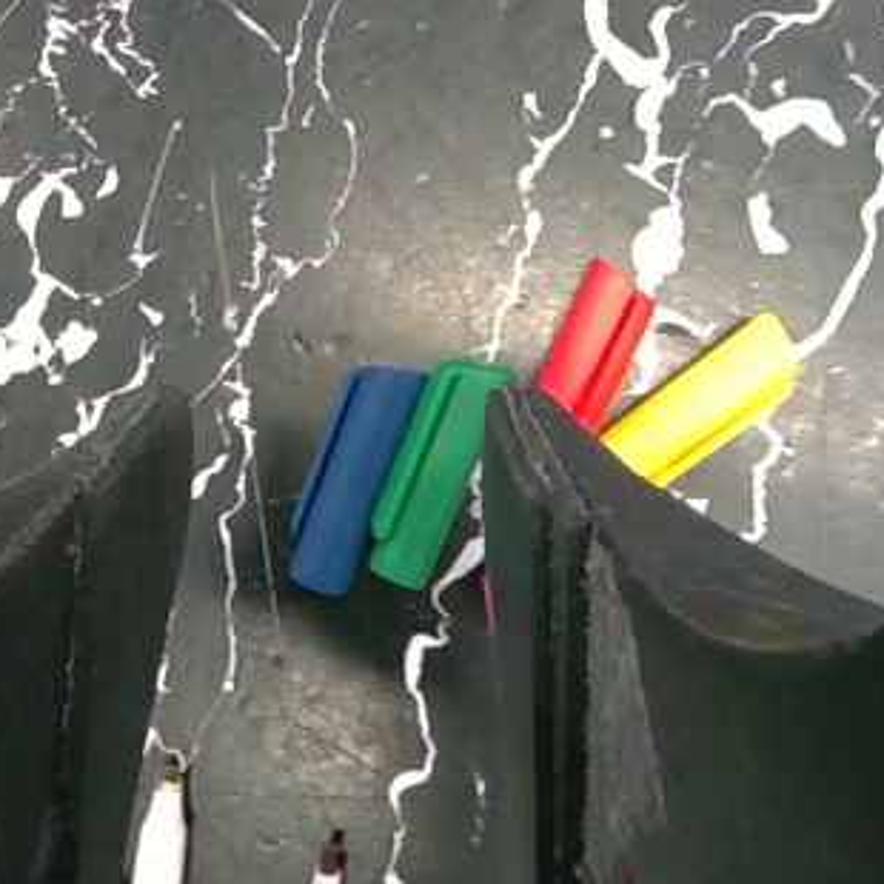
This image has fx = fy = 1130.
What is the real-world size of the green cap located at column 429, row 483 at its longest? 4.0 centimetres
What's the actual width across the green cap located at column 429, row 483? 1.3 centimetres
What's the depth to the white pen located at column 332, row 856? 19.8 centimetres
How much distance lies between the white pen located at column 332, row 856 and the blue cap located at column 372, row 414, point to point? 7.9 centimetres
